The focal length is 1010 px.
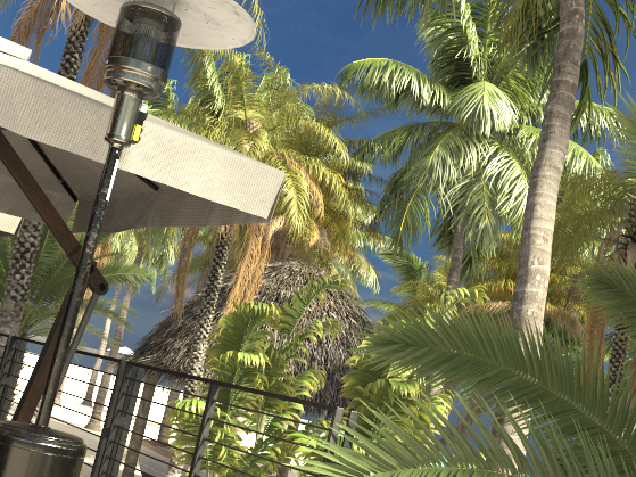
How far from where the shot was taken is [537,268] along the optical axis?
11.3 meters

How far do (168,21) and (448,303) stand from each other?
10.4 metres

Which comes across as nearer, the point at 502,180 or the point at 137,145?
the point at 137,145

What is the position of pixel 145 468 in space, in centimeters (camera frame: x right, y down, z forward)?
(-442, 587, 2583)

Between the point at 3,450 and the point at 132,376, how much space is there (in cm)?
180

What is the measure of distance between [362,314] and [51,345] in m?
19.2

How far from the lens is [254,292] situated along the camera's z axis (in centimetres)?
2096

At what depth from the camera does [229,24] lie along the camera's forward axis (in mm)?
3388

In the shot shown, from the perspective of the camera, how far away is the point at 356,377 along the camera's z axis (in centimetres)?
1115

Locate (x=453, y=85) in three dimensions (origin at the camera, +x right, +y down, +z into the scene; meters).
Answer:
(3.99, -4.50, 29.74)

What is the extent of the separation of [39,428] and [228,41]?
146 centimetres

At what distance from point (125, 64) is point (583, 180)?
18.0 metres

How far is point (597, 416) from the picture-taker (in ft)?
14.6

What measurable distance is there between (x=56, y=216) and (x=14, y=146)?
93cm

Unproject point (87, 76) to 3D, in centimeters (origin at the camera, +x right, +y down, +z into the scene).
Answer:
(-397, -277, 1719)

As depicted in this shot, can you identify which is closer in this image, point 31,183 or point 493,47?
point 31,183

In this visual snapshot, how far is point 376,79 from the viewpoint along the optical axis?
27.8 metres

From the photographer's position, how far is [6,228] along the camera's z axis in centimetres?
686

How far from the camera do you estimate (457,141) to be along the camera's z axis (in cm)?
2746

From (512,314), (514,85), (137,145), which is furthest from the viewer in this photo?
(514,85)

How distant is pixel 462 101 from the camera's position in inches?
1019

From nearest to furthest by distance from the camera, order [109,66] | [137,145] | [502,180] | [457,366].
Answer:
[109,66] → [137,145] → [457,366] → [502,180]

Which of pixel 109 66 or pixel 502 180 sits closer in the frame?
pixel 109 66
